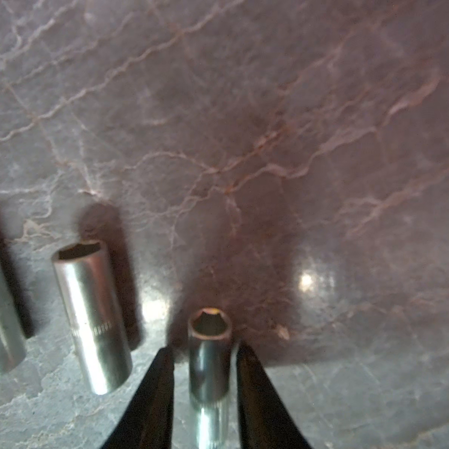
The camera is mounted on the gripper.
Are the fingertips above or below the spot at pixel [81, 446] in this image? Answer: The fingertips appear above the spot at pixel [81, 446] in the image.
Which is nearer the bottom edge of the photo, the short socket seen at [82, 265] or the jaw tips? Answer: The jaw tips are nearer the bottom of the photo than the short socket seen at [82, 265].
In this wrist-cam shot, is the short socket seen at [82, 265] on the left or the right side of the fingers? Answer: Left, I think.
